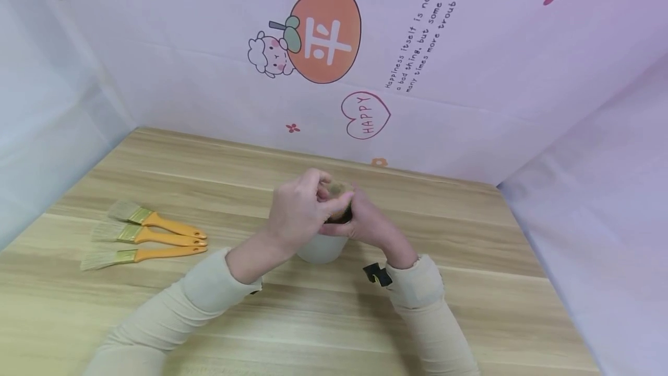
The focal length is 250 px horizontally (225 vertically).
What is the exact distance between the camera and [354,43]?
0.42m

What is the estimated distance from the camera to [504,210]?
2.135 feet

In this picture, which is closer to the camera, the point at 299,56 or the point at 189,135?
the point at 299,56

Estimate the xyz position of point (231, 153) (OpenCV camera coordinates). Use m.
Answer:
(-0.237, -0.094, 0.614)

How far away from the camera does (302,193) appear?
0.26m

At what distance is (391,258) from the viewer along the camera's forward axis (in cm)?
32.7

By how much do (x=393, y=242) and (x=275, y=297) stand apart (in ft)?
0.75

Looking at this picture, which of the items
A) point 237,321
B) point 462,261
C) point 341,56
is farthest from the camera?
point 462,261

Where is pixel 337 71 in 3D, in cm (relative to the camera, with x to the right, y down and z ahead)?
(1.8, -24.1, 46.3)

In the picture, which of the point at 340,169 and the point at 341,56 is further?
the point at 340,169

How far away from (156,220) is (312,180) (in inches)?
14.15

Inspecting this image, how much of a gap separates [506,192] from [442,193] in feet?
0.75

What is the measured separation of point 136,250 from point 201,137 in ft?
1.09

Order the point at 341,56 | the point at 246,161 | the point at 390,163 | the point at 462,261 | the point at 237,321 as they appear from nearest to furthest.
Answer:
the point at 237,321, the point at 341,56, the point at 462,261, the point at 246,161, the point at 390,163

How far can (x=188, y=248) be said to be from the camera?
0.44 metres

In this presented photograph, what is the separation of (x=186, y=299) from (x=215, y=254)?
0.06 m

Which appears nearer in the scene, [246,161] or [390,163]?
[246,161]

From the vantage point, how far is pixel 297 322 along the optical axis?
1.266 feet

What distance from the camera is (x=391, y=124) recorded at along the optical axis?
57.1 centimetres

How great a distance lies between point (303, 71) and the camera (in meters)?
0.47

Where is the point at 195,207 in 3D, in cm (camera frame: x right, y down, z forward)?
(-26.5, 4.5, 49.8)

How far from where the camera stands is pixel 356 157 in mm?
684

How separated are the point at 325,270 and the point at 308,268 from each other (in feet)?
0.10
